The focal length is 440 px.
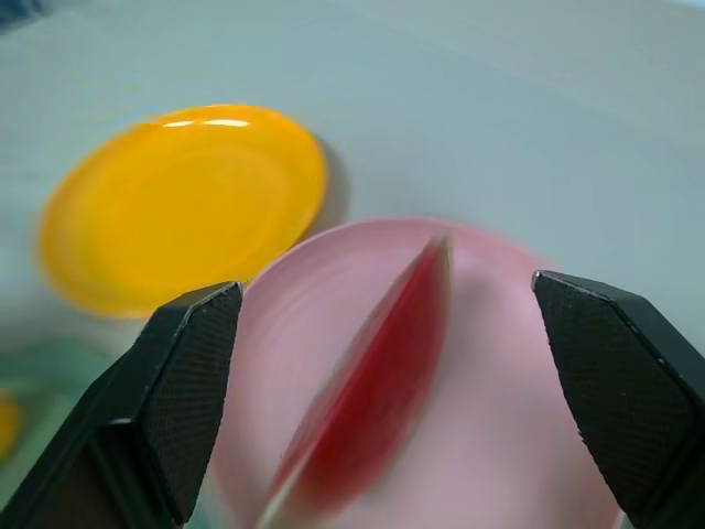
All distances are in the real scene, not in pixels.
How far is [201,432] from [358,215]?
0.715 ft

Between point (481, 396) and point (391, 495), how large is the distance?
0.197 ft

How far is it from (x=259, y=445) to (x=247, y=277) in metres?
0.095

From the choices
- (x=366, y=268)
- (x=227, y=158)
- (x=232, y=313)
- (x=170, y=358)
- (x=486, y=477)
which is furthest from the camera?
(x=227, y=158)

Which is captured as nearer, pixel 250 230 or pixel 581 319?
pixel 581 319

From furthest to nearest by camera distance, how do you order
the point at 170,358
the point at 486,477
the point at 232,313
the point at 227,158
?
the point at 227,158, the point at 486,477, the point at 232,313, the point at 170,358

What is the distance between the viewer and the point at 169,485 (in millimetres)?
64

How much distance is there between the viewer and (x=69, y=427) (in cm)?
5.7

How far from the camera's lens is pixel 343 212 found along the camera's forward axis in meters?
0.285

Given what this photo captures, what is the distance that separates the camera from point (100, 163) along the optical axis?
0.340m

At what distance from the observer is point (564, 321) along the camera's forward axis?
8.9 cm

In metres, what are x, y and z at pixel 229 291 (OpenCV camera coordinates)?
(-0.026, 0.006, 0.096)

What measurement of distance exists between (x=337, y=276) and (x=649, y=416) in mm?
192

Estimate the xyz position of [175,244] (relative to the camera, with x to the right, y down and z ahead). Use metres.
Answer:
(-0.115, -0.013, 0.291)

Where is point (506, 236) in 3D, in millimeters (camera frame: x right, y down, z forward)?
(93, -16, 254)

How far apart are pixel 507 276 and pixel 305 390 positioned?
0.121 meters

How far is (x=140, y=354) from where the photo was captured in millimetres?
66

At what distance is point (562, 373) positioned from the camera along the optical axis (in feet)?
0.294

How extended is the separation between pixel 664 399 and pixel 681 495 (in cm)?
1.3

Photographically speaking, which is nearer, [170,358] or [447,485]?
[170,358]

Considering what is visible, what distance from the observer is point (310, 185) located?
0.292 metres

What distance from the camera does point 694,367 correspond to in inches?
2.44
